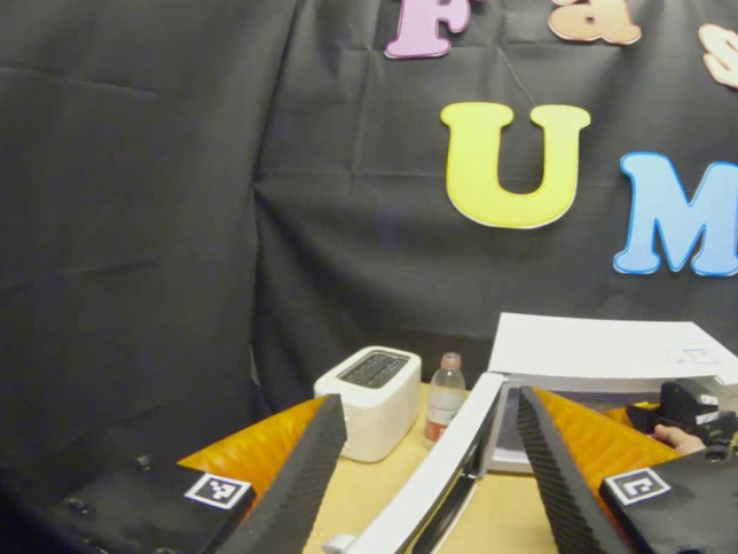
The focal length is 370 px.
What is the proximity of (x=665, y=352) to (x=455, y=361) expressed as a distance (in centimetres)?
36.5

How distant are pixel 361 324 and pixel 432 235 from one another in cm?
30.9

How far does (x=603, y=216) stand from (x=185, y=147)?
95.7 centimetres

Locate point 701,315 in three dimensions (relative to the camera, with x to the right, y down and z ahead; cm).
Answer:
(80.0, 14.8, 62.1)

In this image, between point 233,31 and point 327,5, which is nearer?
point 233,31

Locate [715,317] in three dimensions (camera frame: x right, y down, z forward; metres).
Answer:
(0.840, 0.156, 0.601)

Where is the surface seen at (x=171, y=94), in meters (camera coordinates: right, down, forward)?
(-0.452, -0.419, 0.620)

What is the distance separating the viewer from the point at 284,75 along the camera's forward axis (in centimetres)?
87.4

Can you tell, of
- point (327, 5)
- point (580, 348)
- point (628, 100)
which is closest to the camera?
point (580, 348)

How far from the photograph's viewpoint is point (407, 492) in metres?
0.26

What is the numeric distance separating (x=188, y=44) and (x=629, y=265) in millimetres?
1183

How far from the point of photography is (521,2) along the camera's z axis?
25.53 inches

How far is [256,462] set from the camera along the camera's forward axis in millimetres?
100

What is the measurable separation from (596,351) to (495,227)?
399 millimetres

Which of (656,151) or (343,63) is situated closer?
(656,151)

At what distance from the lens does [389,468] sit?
0.59m

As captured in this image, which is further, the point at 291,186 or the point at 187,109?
the point at 291,186

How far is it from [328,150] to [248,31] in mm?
453

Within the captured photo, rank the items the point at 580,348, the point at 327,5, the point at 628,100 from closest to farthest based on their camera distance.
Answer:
the point at 580,348 < the point at 628,100 < the point at 327,5

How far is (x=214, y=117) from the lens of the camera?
74.3cm

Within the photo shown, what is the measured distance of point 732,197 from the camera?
52.4 cm

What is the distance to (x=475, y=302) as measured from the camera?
81.0 cm

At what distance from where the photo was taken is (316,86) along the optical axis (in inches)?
34.11
